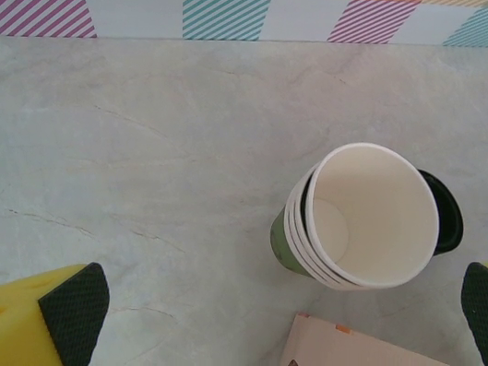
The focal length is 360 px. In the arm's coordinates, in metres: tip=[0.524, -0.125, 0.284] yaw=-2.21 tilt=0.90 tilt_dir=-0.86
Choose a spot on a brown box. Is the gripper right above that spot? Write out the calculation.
Brown box: at (319, 351)
Spot straight below the gripper: (203, 298)
Gap right in the picture ≈ 0.075 m
Gap up in the picture ≈ -0.036 m
Picture right, in the arm's axes = (cos(yaw), sin(yaw)) = (cos(-2.21), sin(-2.21)) = (-0.597, -0.803)
Picture up, in the arm's axes = (-sin(yaw), cos(yaw)) = (0.803, -0.597)
Move = gap right * picture right + gap up * picture up = 0.075 * (-0.597, -0.803) + (-0.036) * (0.803, -0.597) = (-0.074, -0.039) m
Target = tip + move = (0.524, -0.125) + (-0.074, -0.039) = (0.450, -0.164) m
Distance to move = sqrt((-0.074)^2 + (-0.039)^2) = 0.084 m
Lined up (within 0.02 m)? 0.084 >= 0.02, so no
